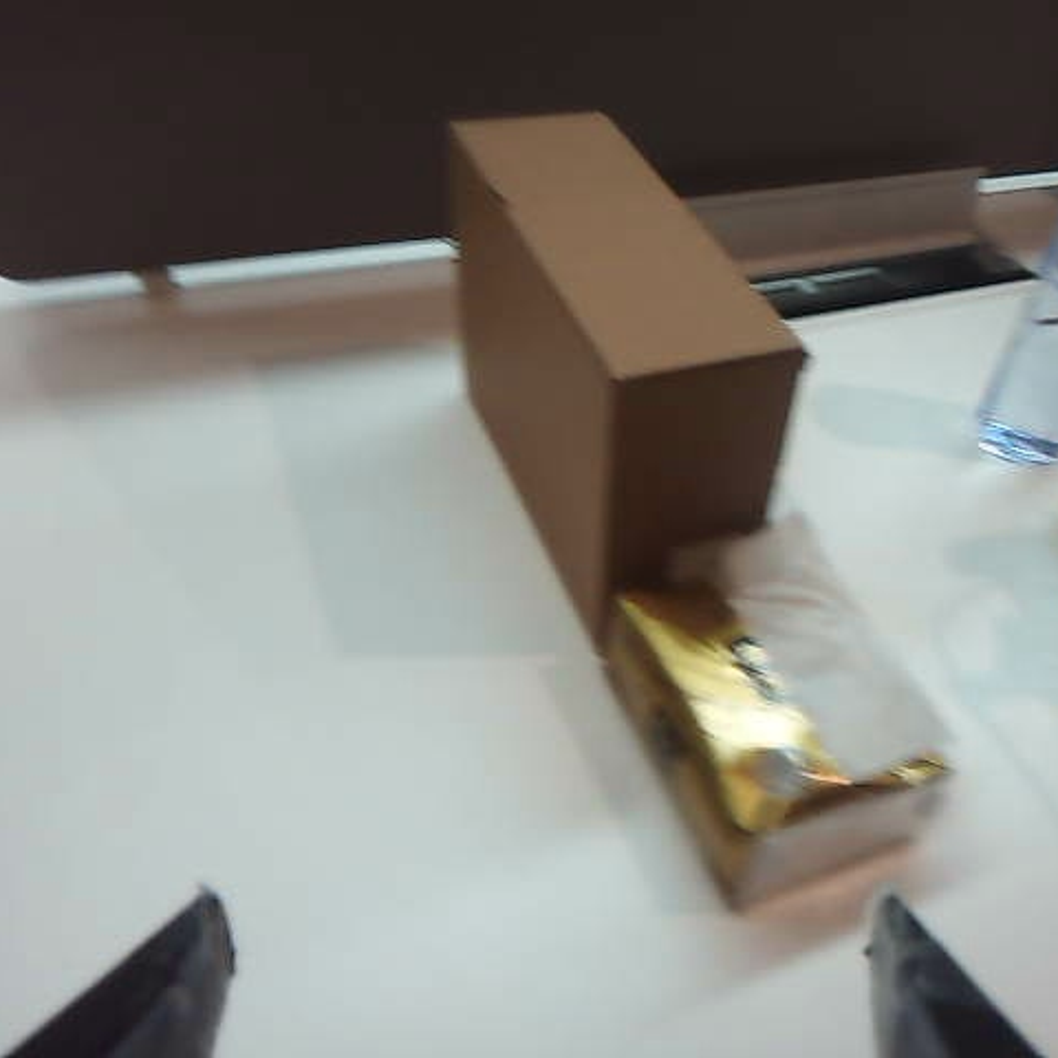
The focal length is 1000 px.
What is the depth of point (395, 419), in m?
0.628
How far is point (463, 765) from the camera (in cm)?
45.8
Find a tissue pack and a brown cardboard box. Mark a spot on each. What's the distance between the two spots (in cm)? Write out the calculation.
Tissue pack: pixel (774, 814), depth ≈ 39.4 cm
Brown cardboard box: pixel (633, 373), depth ≈ 39.6 cm
Difference across the image ≈ 18.3 cm
Depth difference = 39.6 − 39.4 = 0.2 cm
Distance = √(difference across the image² + depth difference²) = √(18.3² + 0.2²) = 18.3 cm
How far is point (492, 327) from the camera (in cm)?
55.1
